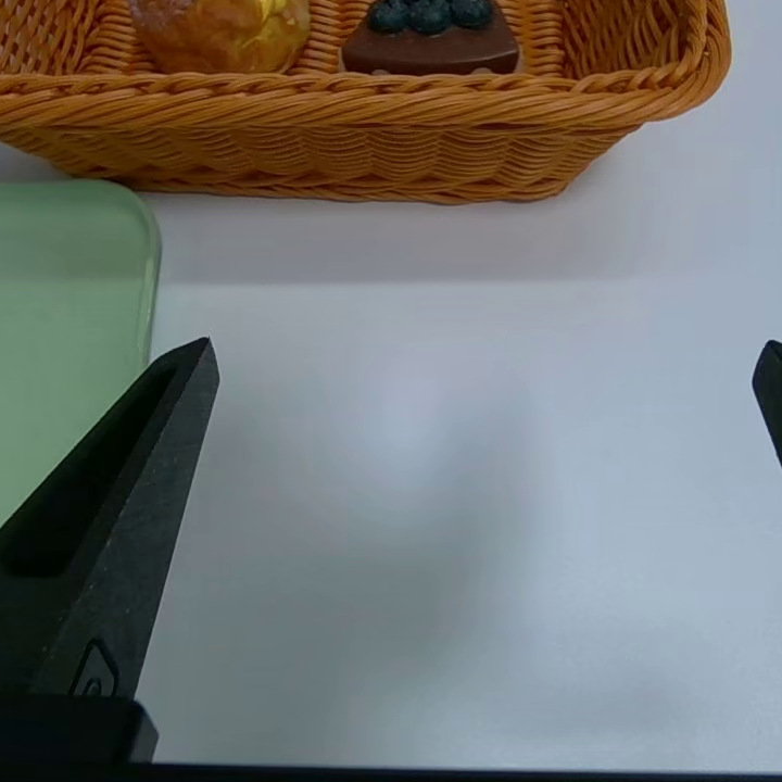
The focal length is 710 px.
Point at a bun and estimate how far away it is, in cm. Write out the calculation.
Position in the image: (206, 36)
Endpoints: (139, 36), (306, 36)
Span in pixels = 306 − 139 = 167 px
True span ≈ 6.8 cm
Depth = focal length × true span / span in pixels = 710 × 6.8 / 167 = 28.9 cm
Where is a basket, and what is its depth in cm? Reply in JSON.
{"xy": [332, 144], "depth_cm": 25.7}
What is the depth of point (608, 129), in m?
0.23
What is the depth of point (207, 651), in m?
0.23
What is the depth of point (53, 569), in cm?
8.3
